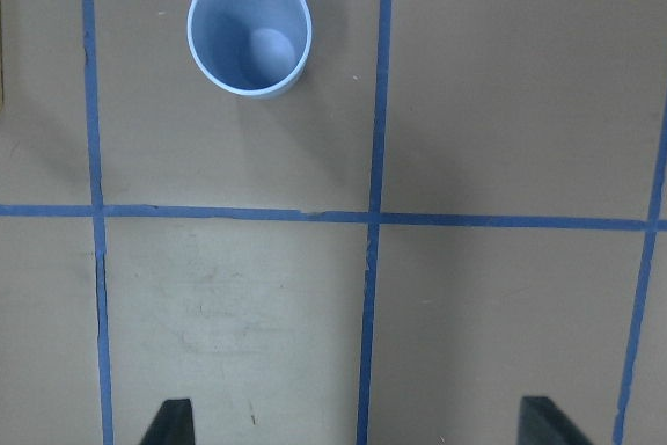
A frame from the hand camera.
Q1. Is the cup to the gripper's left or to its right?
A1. left

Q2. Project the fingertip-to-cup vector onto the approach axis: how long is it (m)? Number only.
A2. 0.316

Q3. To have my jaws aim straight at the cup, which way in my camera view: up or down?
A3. up

